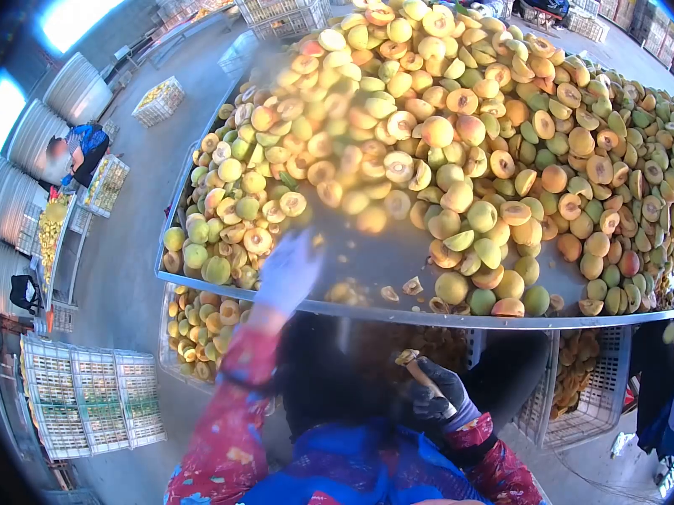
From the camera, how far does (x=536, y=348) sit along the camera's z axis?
372 mm

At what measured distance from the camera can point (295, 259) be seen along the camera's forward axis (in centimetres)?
36.7

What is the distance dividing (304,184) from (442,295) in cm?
41.0

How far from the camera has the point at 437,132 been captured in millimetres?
417

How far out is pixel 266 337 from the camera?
0.339 m

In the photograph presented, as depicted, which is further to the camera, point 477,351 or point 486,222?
point 477,351

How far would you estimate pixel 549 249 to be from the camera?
422 mm

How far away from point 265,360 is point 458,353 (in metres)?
0.498

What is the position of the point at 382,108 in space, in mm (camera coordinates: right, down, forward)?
(89, -294, 464)

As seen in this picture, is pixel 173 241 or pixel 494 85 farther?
pixel 173 241

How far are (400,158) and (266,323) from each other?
0.378 meters

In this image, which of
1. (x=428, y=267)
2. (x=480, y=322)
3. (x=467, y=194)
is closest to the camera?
(x=480, y=322)

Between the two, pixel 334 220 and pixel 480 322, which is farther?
pixel 334 220

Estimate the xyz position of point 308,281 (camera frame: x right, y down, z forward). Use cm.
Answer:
(-4.1, 4.1, 36.7)

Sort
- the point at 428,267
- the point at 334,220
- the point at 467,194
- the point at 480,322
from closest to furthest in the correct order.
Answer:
the point at 480,322
the point at 467,194
the point at 428,267
the point at 334,220

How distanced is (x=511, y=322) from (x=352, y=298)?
0.303 metres

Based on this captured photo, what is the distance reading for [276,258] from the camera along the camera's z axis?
0.374 m

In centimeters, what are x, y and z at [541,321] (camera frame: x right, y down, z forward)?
(36.7, 12.7, 34.6)

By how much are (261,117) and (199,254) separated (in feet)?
1.172

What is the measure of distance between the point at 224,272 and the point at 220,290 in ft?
0.170

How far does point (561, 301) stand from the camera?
36.4cm

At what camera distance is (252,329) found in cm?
33.9

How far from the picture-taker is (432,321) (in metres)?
0.403
